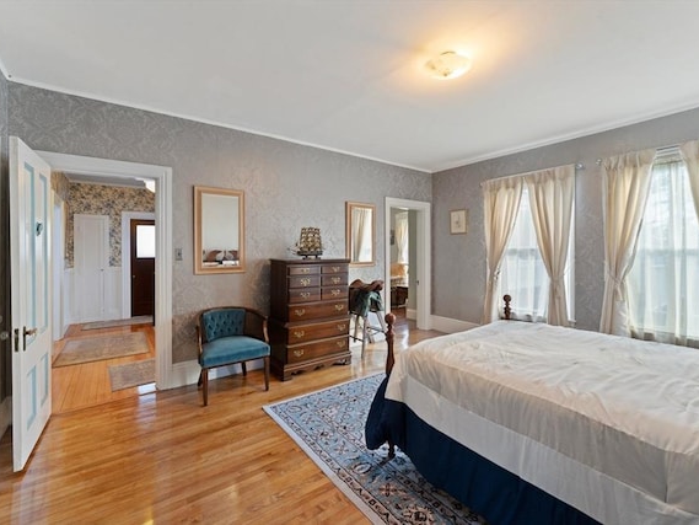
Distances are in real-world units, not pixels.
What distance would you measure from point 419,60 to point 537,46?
74cm

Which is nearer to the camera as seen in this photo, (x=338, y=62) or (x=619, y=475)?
(x=619, y=475)

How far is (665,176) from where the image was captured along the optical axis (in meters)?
3.47

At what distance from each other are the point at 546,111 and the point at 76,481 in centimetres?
468

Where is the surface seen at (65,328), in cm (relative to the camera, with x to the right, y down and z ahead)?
(-469, 110, 555)

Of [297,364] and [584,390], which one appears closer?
[584,390]

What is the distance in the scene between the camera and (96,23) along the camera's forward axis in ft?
6.54

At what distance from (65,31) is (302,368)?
3.28m

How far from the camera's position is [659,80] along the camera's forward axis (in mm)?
2789

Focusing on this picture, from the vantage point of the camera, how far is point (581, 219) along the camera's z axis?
159 inches

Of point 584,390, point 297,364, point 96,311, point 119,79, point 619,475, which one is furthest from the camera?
point 96,311

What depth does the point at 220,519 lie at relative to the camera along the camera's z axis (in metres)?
1.74

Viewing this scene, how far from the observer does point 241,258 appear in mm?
3776

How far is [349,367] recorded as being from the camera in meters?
4.03

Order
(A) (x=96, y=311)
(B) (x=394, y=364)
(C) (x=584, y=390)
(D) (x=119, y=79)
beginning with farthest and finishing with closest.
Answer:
(A) (x=96, y=311)
(D) (x=119, y=79)
(B) (x=394, y=364)
(C) (x=584, y=390)

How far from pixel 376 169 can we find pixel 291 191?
150 cm

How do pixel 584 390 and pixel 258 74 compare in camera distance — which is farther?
pixel 258 74

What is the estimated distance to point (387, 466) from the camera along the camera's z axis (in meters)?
2.19

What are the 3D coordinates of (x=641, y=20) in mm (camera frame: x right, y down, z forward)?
(1684, -1396, 2036)

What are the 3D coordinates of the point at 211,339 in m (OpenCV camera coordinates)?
(-1.38, 0.78, 3.41)

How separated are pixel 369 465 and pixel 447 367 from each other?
869mm

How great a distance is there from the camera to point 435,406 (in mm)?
1919

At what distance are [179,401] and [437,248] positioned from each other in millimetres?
4277
